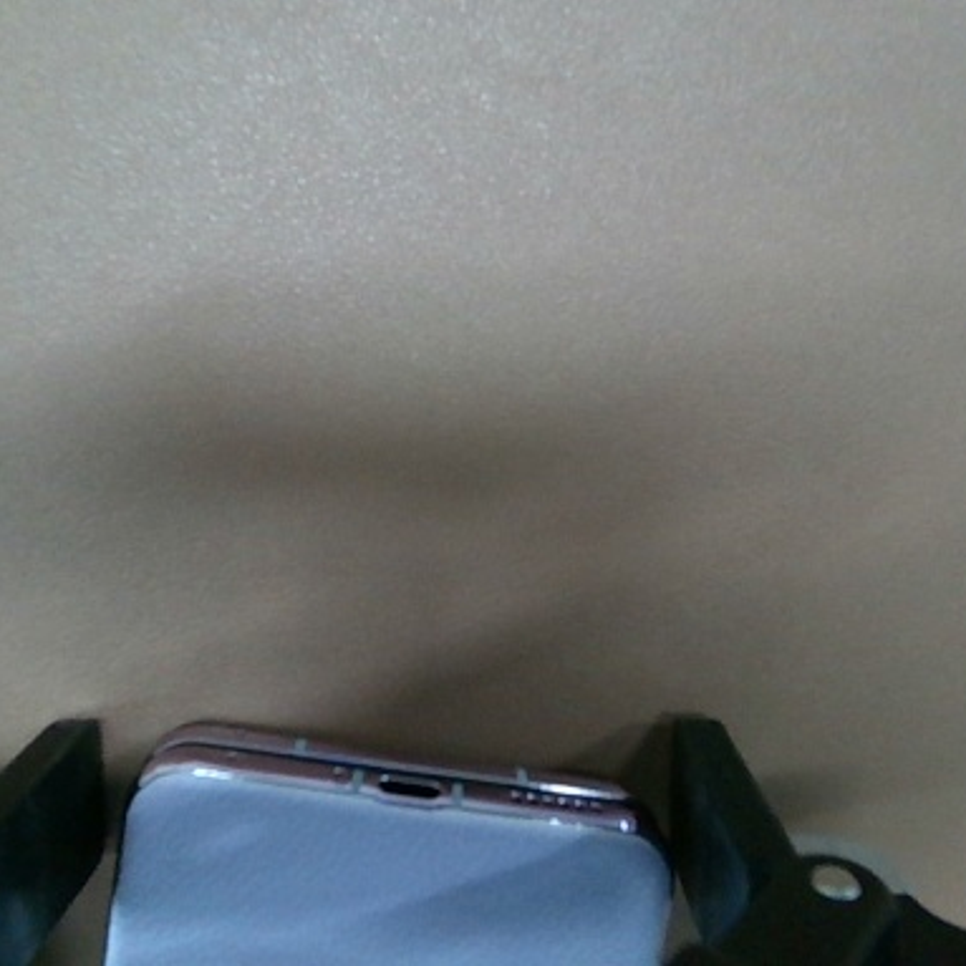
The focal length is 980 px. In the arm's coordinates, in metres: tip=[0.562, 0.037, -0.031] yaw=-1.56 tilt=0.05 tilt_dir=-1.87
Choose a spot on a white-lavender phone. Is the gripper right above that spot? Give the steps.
White-lavender phone: at (402, 866)
Where the gripper would land: (385, 741)
Gap right in the image ~ 0.003 m
Gap up in the image ~ 0.001 m
Image right, in the arm's axes = (cos(yaw), sin(yaw)) = (cos(-1.56), sin(-1.56)) = (0.011, -1.000)
Image up, in the arm's axes = (-sin(yaw), cos(yaw)) = (1.000, 0.011)
Move = gap right * image right + gap up * image up = 0.003 * (0.011, -1.000) + 0.001 * (1.000, 0.011) = (0.001, -0.003) m
Target = tip + move = (0.562, 0.037) + (0.001, -0.003) = (0.563, 0.034) m
Length of the move = sqrt(0.001**2 + (-0.003)**2) = 0.003 m
Lined up (within 0.02 m)? 0.003 < 0.02, so yes
